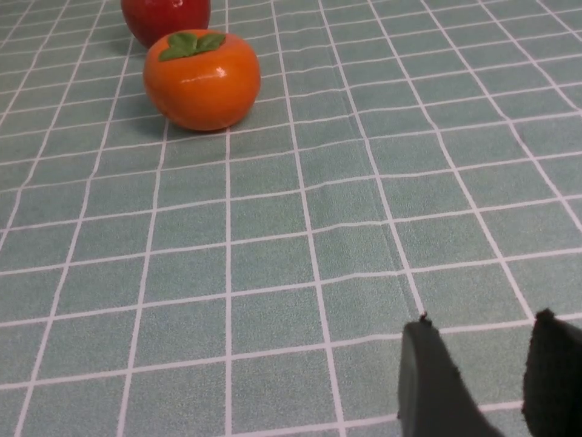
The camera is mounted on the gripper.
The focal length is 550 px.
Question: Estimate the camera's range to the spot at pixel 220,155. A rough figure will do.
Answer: About 39 cm from the camera.

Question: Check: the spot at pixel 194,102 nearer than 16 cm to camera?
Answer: no

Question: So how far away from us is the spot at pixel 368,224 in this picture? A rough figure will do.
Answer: It's 32 cm away.

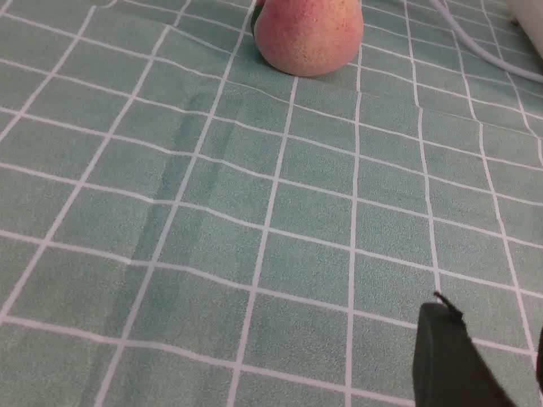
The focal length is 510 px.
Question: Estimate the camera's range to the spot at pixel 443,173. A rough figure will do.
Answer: About 35 cm from the camera.

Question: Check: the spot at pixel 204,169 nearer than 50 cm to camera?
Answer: yes

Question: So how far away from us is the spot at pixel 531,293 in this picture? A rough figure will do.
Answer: It's 28 cm away.

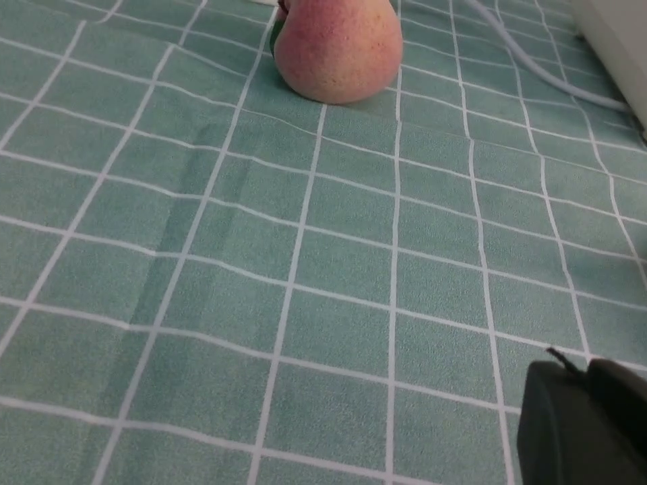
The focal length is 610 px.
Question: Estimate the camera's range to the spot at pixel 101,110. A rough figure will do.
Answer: About 30 cm from the camera.

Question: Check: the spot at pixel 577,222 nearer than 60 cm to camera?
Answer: yes

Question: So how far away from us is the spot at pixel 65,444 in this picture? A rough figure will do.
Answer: It's 19 cm away.

